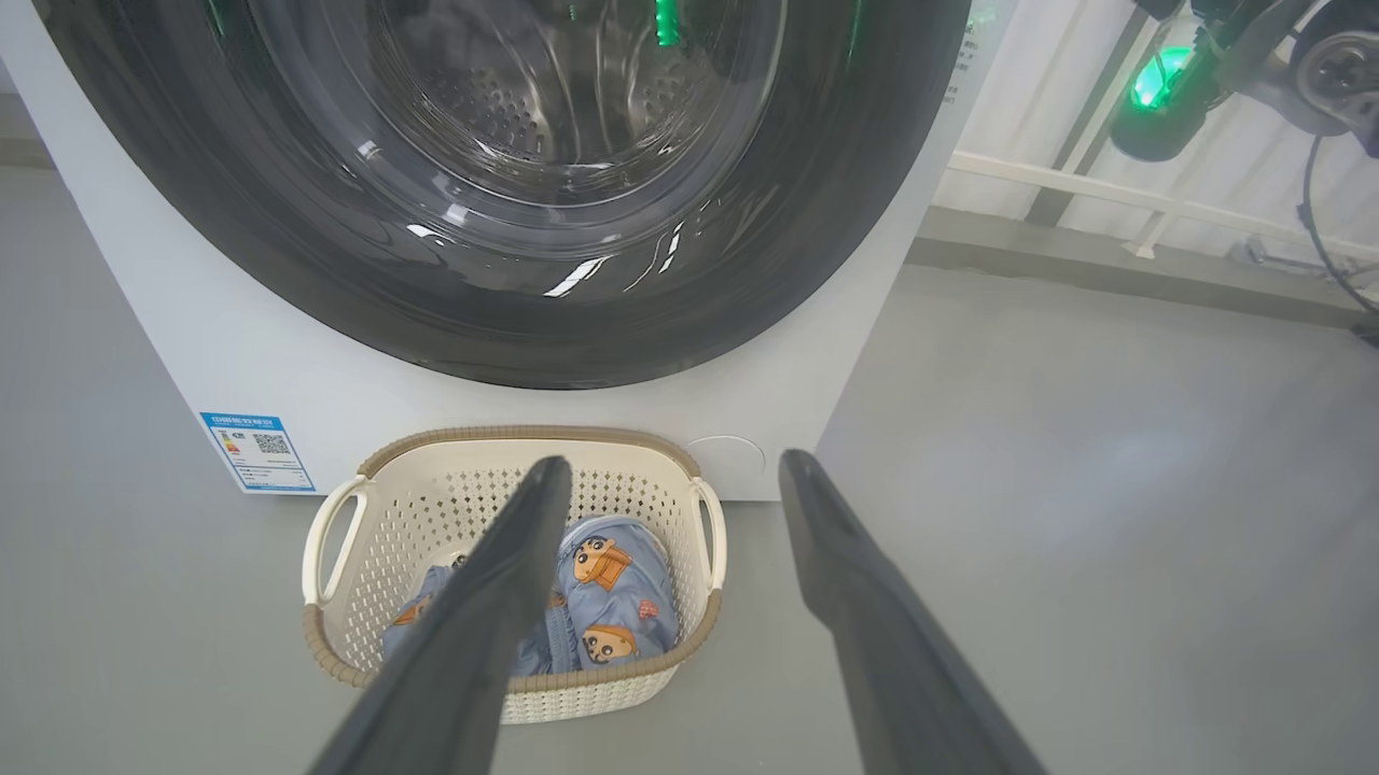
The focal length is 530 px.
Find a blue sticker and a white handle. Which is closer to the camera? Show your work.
Blue sticker: pixel (255, 448), depth ≈ 46.8 cm
White handle: pixel (357, 488), depth ≈ 40.6 cm
Depths: 40.6 < 46.8
Closer to the camera: white handle
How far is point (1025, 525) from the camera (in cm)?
67.2
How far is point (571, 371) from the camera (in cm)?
40.6
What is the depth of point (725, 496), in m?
0.601
